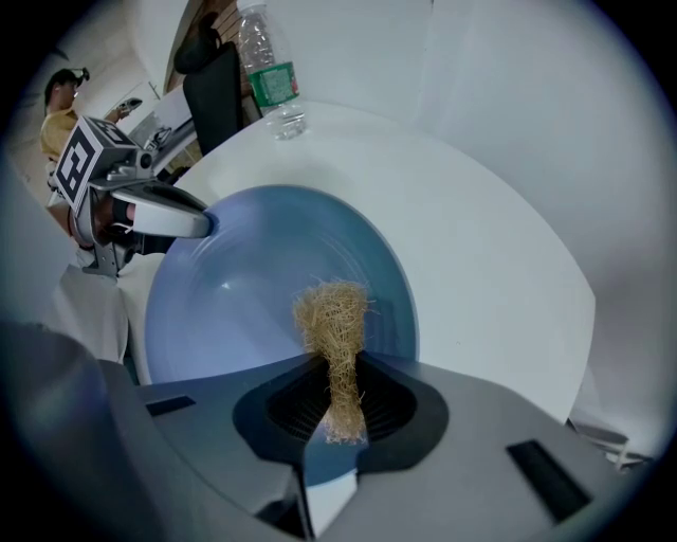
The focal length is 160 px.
Is the sponge at 332,338 located more distant from the camera compared to point 396,238? Answer yes or no.
No
The plate at 243,286 is how far from the camera? Roughly is fine. Spell it out.
Fourteen centimetres
What's the z-distance of point 288,314 from the camera? Roughly is fine. Spell it out.
Twelve centimetres
depth from camera for point 336,397
Roughly is fine. Spell it out.
Ten centimetres
In this photo, does point 251,308 lie less than 5.9 centimetres from the point the shot was taken from? Answer yes or no.
No
the depth at point 470,216? Roughly is fine. Spell it out.
Fourteen centimetres
